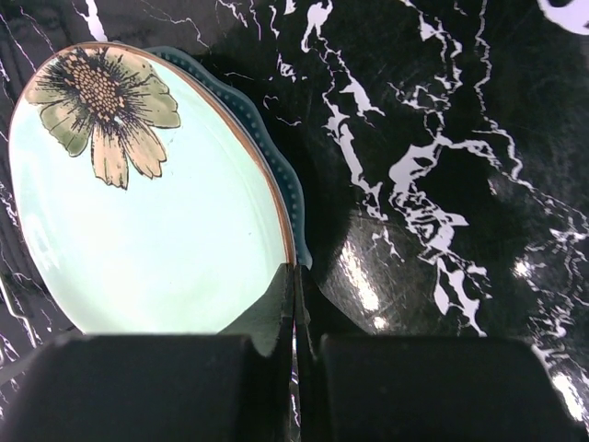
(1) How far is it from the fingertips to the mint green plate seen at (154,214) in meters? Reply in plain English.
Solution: Distance from the fingertips to the mint green plate seen at (154,214): 0.096 meters.
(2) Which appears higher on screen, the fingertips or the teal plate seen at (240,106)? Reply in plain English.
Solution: In the picture, the teal plate seen at (240,106) appears higher than the fingertips.
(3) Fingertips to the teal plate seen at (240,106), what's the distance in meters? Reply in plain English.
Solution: Right now, the teal plate seen at (240,106) is 0.075 meters from the gripper tips.
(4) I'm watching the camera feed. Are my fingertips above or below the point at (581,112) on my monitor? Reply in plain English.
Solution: The fingertips appear below the point at (581,112) in the 2D image.
